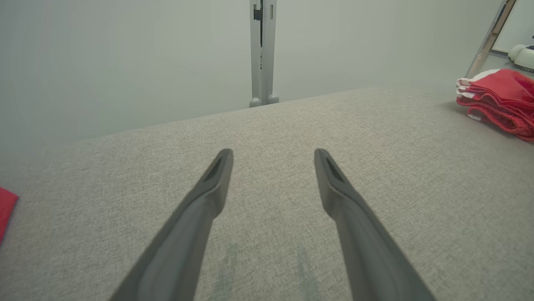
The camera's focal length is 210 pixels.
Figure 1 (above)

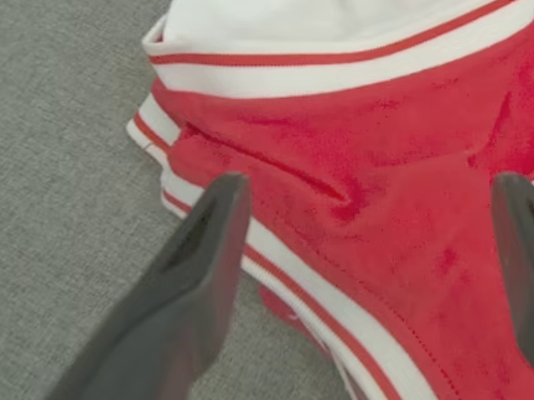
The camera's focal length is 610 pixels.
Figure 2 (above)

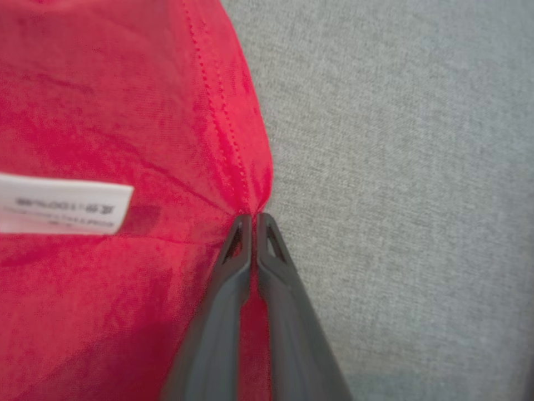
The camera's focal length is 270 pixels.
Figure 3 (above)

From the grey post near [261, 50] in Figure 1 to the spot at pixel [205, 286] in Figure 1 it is 0.611m.
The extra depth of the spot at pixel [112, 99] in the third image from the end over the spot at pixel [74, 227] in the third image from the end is 0.348m.
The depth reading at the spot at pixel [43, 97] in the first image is 0.431m.
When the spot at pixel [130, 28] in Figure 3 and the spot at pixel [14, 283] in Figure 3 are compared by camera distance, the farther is the spot at pixel [130, 28] in Figure 3.
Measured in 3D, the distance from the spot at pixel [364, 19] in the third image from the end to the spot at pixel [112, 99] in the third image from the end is 0.812m.
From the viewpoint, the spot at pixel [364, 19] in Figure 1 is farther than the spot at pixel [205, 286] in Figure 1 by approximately 0.565m.
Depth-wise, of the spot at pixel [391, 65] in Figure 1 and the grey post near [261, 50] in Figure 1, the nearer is the grey post near [261, 50] in Figure 1.
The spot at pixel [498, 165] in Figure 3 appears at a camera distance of 0.127m.
